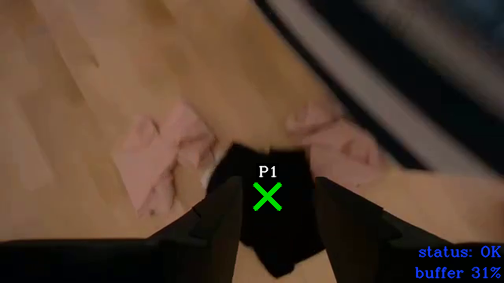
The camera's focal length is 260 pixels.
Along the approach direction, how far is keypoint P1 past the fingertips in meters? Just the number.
0.199
